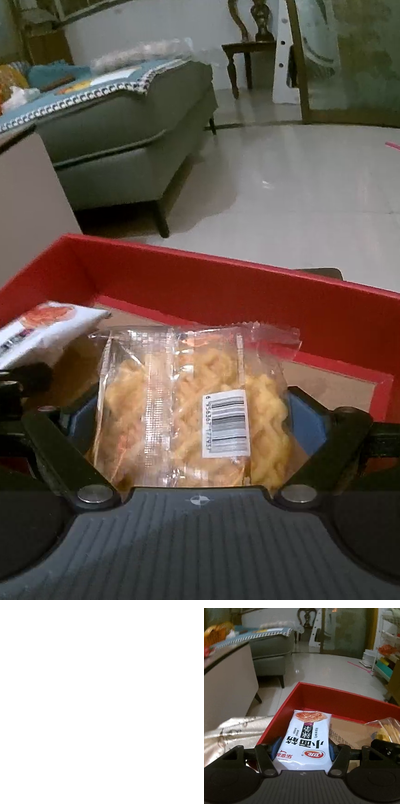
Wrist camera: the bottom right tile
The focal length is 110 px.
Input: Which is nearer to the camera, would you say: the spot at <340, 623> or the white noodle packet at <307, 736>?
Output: the white noodle packet at <307, 736>
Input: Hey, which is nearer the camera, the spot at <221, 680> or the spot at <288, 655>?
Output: the spot at <221, 680>
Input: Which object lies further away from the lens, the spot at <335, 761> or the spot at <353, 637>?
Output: the spot at <353, 637>
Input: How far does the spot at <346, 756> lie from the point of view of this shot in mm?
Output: 76mm
